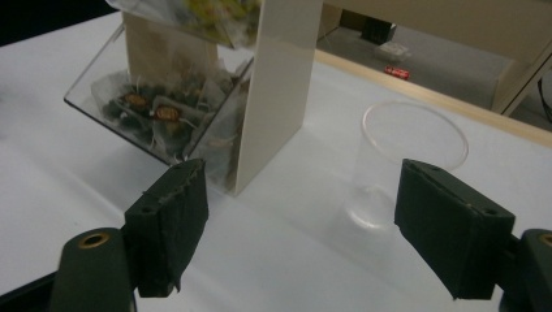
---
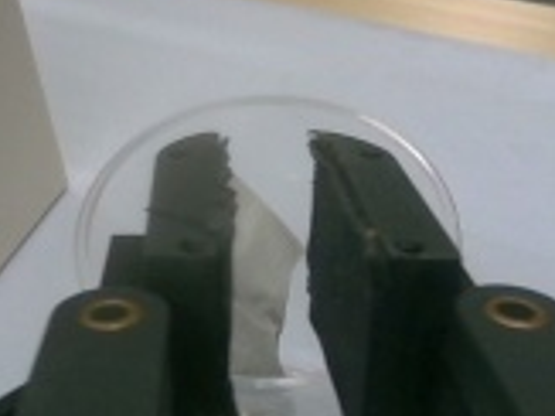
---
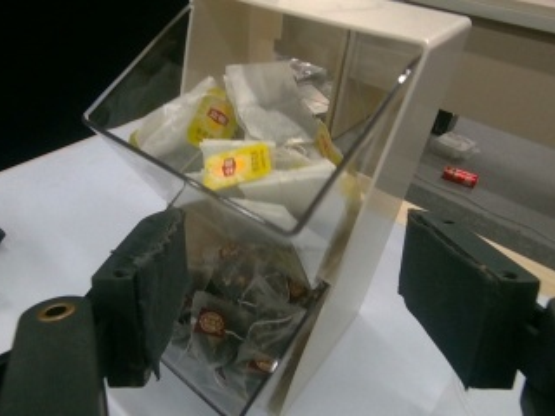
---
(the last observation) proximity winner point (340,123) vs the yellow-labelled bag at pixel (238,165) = The yellow-labelled bag at pixel (238,165)
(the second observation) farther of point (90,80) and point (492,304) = Point (90,80)
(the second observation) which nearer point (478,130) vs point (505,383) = Point (505,383)
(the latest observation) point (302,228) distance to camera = 134mm
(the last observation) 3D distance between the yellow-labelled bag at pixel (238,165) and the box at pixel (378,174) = 66mm
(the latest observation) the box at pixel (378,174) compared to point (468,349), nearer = Point (468,349)
